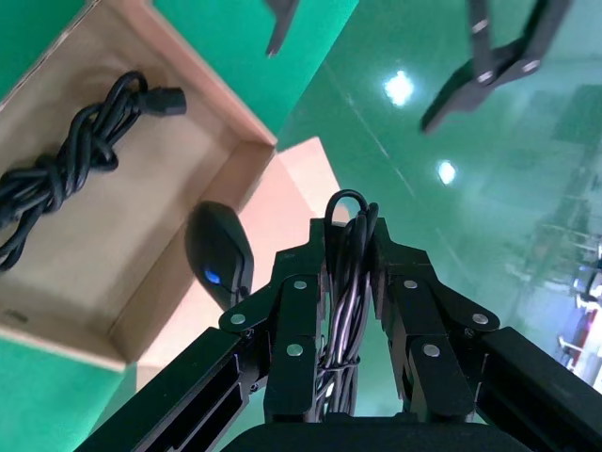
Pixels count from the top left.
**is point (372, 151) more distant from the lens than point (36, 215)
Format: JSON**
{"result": true}

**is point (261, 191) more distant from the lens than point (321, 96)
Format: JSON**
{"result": false}

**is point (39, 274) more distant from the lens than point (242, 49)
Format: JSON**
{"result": false}

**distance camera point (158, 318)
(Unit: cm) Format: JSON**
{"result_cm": 37.2}

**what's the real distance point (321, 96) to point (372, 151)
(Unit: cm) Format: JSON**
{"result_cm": 40.1}

